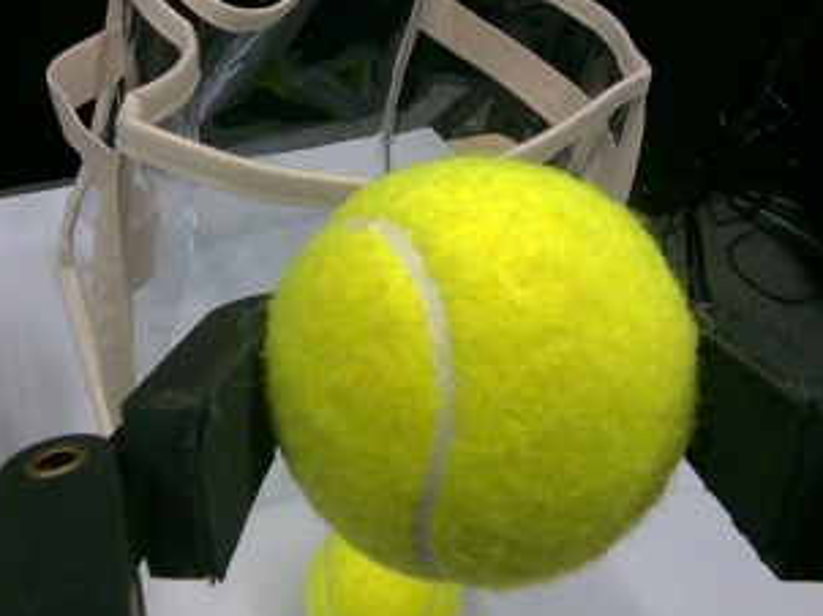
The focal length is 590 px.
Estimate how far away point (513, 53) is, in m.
0.348
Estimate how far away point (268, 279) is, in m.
0.408
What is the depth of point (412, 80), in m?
0.391
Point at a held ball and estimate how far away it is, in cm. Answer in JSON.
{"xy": [478, 369], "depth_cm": 5.6}
